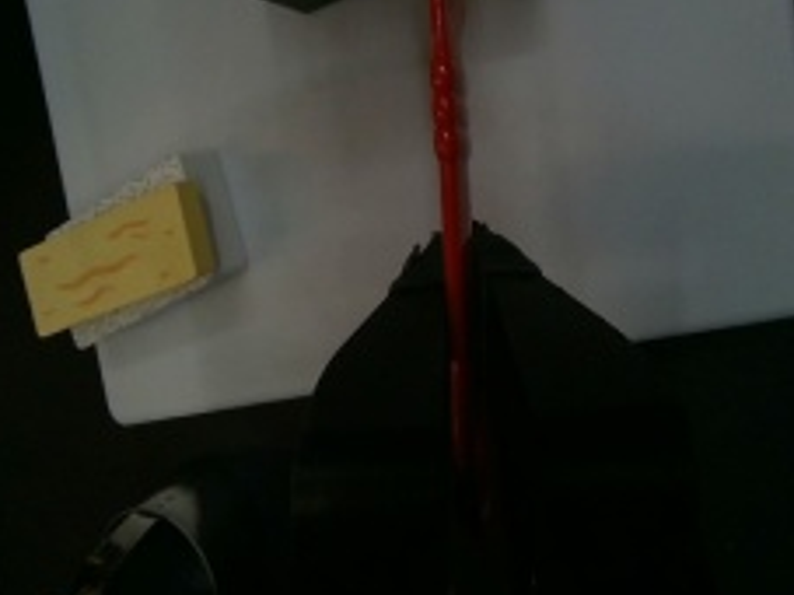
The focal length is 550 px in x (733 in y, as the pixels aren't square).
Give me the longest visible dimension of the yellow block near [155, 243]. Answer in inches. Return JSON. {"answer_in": 2.6}
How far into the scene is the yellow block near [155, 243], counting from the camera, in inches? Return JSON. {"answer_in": 6.9}
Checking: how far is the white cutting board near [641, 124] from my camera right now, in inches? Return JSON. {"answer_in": 6.5}
